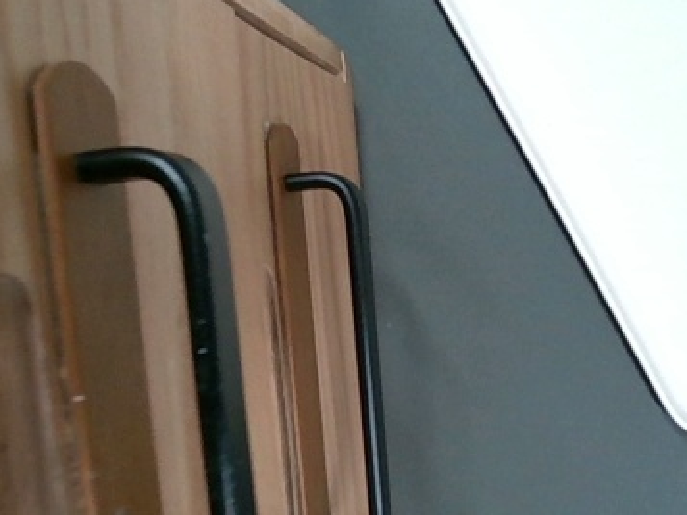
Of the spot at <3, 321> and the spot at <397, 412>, the spot at <397, 412> is lower.
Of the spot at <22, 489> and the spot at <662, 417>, the spot at <22, 489> is higher.
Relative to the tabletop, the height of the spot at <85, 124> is 27.2 centimetres.
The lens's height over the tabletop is 43.1 centimetres.
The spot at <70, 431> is 29.4 centimetres above the tabletop.
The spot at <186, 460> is 24.7 centimetres above the tabletop.
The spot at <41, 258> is 29.3 centimetres above the tabletop.
